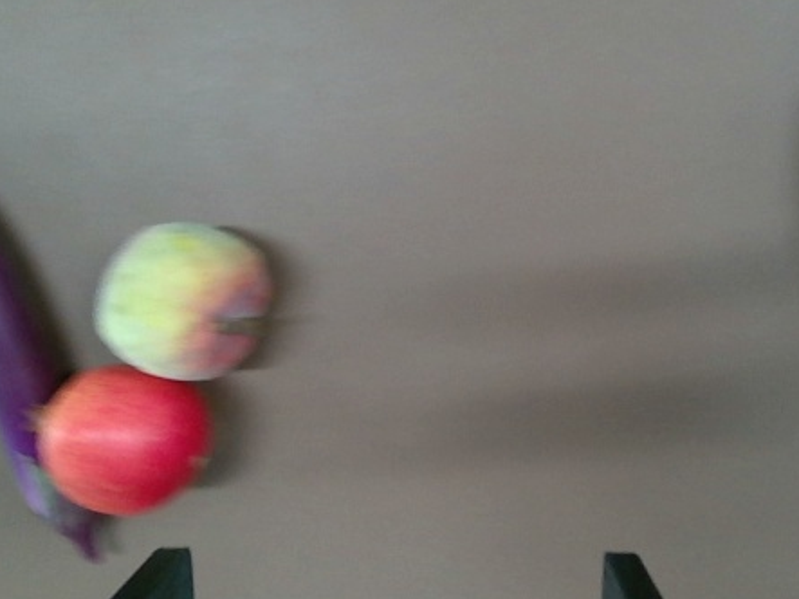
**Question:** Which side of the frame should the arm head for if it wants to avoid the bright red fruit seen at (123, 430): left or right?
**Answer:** right

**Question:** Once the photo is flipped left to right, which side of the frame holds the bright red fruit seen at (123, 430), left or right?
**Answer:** right

